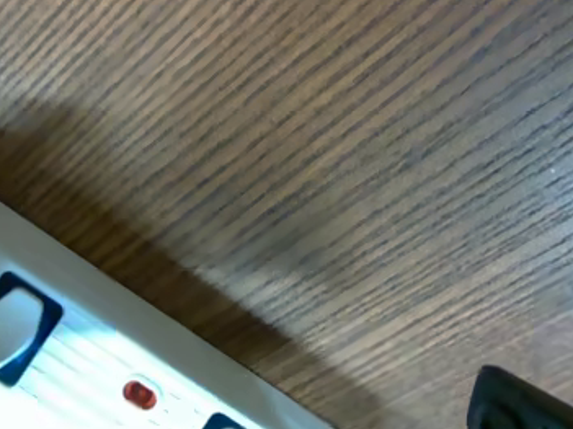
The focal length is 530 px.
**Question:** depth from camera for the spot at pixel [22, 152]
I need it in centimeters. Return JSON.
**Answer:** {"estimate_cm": 11}

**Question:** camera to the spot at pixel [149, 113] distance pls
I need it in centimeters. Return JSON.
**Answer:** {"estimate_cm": 11}

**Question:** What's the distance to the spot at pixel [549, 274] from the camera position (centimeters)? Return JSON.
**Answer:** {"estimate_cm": 12}

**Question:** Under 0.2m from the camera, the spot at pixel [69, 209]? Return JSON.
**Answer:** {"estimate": true}

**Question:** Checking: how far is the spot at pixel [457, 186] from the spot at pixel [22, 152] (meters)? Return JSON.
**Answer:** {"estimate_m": 0.10}

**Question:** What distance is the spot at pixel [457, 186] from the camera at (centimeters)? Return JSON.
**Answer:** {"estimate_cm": 12}

